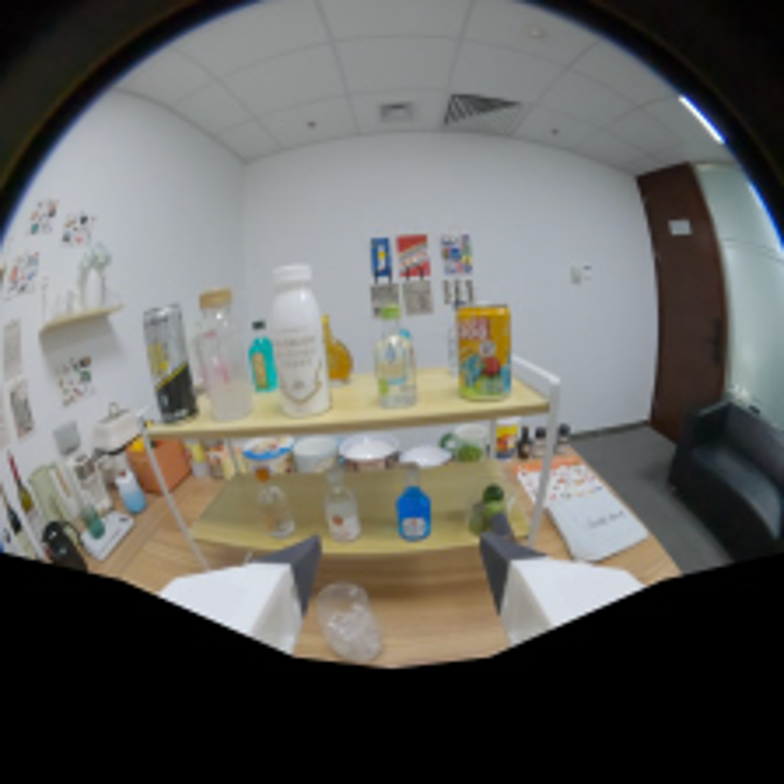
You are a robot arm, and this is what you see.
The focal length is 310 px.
Q1. The yellow tin at (484,351) length, in cm?
A1. 9

Q2. What's the 3D distance the tall white bottle at (299,341) to the two-tier wooden shelf at (376,414), in cm?
A2. 10

Q3. What is the depth value of the blue-capped bottle at (414,512), in cm?
A3. 33

Q4. How far from the wooden worktop at (439,617) is the dark can at (169,362), in cm?
A4. 50

Q5. I'd like the distance from the camera to the wooden worktop at (439,617). Report lengths in cm.
A5. 36

